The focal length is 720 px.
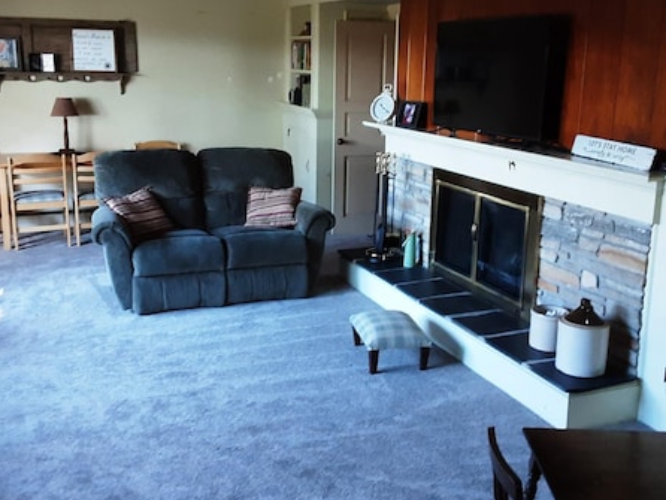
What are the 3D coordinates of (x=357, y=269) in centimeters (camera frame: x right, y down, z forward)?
(17, 13, 507)

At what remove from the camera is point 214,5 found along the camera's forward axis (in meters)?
6.72

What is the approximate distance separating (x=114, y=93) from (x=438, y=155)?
11.3 feet

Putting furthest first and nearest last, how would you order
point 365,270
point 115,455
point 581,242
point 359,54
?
point 359,54, point 365,270, point 581,242, point 115,455

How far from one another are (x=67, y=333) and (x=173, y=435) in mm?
1411

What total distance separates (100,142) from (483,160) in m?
3.93

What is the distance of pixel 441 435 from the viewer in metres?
3.21

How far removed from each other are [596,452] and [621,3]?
6.94 feet

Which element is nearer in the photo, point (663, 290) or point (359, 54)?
point (663, 290)

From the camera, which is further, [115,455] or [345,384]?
[345,384]

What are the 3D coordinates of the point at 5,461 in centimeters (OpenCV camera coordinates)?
(-133, 86, 295)

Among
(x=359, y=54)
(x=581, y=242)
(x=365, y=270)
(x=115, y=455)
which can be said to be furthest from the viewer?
(x=359, y=54)

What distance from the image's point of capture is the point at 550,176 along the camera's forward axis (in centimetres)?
360

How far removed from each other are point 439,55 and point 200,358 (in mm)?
2323

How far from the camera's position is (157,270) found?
4.49 meters

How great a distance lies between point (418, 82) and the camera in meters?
4.83

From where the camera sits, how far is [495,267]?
4262 millimetres

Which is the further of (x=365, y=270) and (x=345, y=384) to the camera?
(x=365, y=270)

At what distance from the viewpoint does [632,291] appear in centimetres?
332

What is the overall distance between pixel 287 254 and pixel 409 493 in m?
2.26

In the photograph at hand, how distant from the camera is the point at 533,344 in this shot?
3.61 m

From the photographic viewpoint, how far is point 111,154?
16.5 feet

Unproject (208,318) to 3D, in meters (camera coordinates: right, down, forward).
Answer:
(-0.78, 0.43, 4.52)
